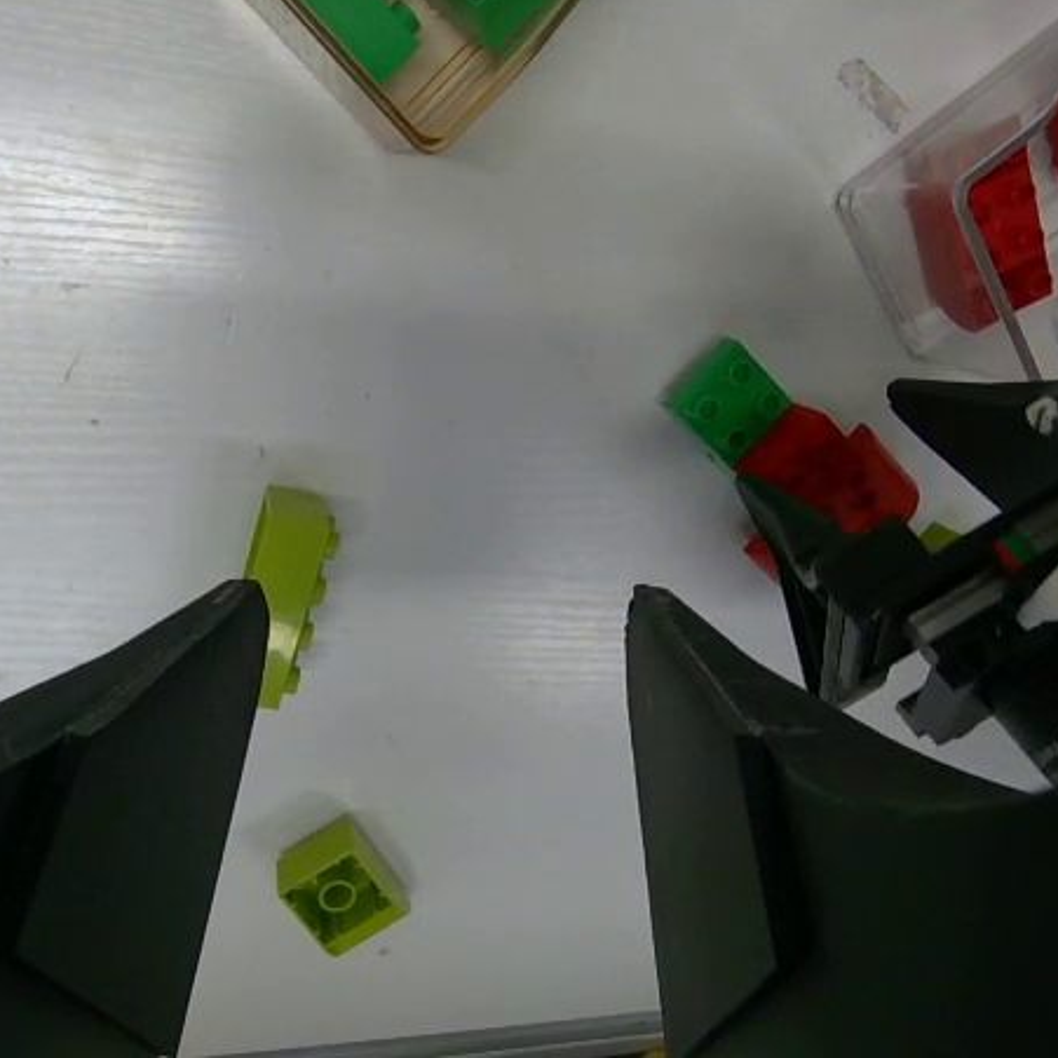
To spot the small green lego at pixel (338, 883) near the end of an edge-to-edge sweep of the photo, should the sweep begin at the right or left edge?
Answer:
right
If the small green lego at pixel (338, 883) were nudged slightly leftward in the image, would it get farther sideways from the dark green lego at pixel (730, 402)?
Answer:
yes
With x growing to the right, is centre_x minus the dark green lego at pixel (730, 402)'s x greater than zero?
Answer:
no
